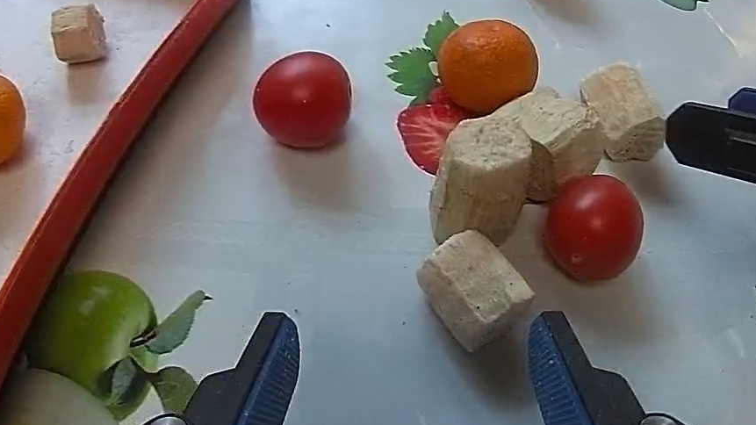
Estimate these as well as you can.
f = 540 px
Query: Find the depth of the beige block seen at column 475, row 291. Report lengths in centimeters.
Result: about 13.8 cm
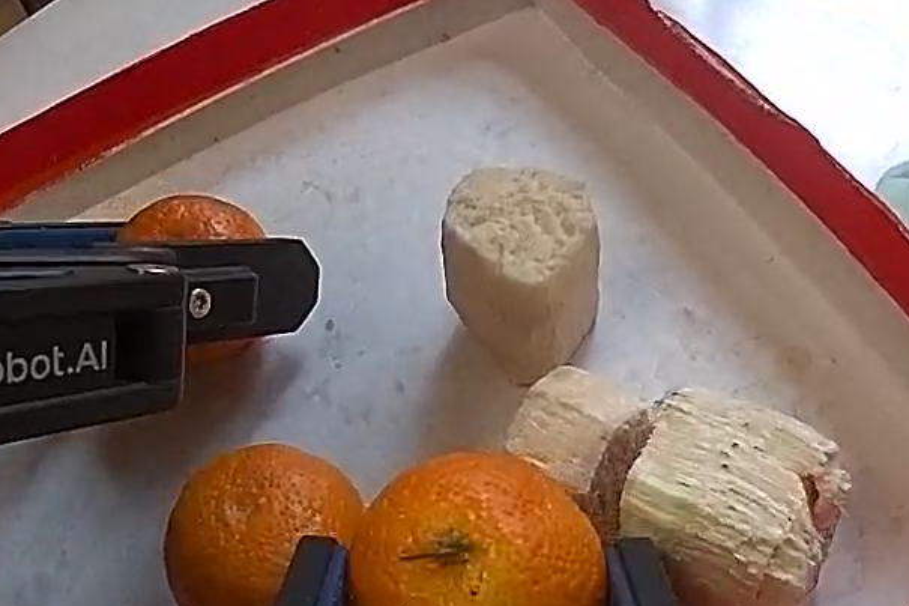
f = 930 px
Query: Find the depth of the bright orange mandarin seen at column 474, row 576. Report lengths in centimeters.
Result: about 10.6 cm
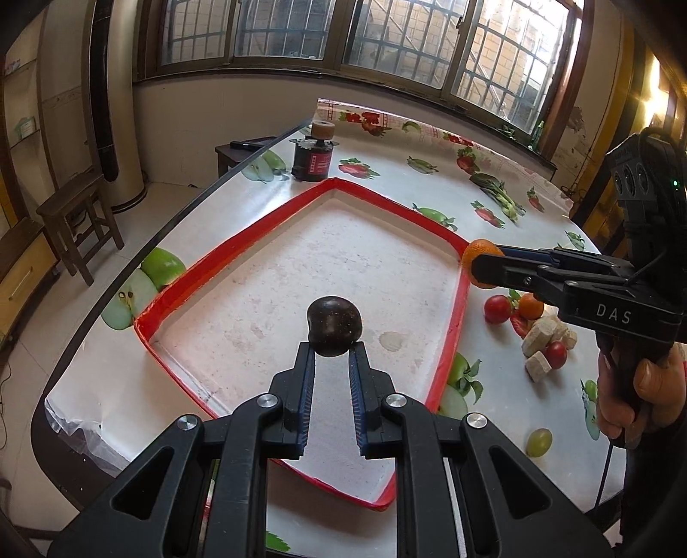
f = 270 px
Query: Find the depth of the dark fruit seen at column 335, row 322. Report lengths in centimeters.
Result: about 11.4 cm
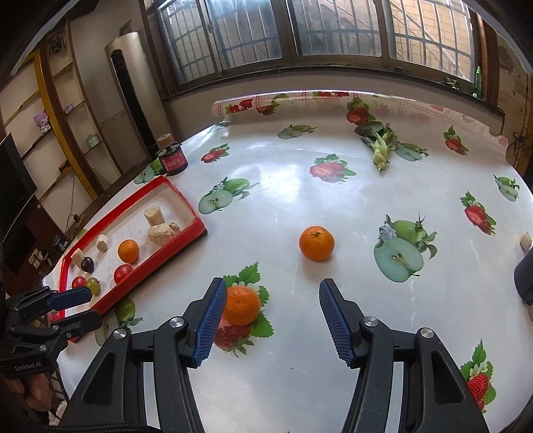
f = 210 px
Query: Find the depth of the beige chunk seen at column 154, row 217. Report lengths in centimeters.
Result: about 27.2 cm
